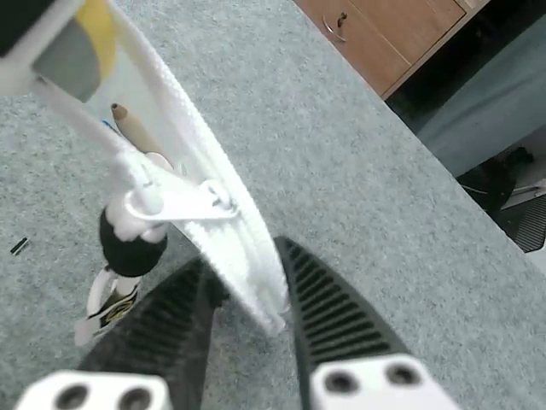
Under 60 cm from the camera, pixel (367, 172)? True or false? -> true
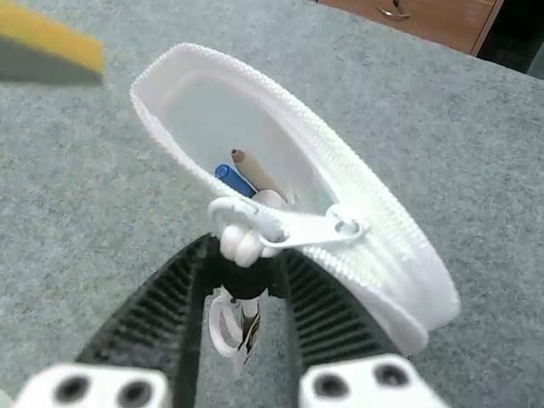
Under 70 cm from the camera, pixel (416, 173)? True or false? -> true
